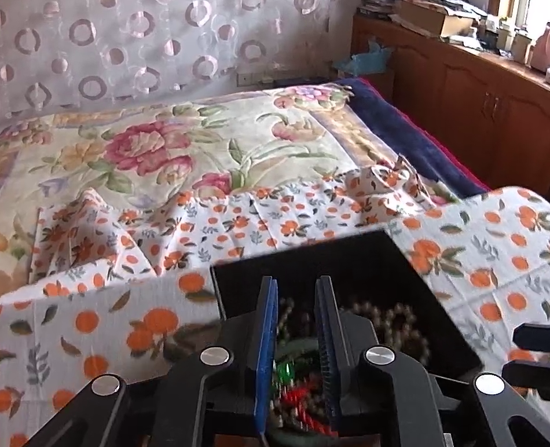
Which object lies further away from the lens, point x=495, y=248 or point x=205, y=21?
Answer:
Point x=205, y=21.
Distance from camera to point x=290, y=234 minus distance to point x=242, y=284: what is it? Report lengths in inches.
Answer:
18.9 inches.
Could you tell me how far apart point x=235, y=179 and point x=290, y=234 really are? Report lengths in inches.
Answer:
9.4 inches.
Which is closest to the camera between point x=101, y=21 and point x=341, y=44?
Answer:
Point x=101, y=21.
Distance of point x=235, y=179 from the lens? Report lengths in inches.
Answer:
34.3 inches.
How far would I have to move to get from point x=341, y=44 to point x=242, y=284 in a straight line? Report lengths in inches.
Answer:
85.3 inches.
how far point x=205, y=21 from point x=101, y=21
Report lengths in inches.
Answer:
22.9 inches.
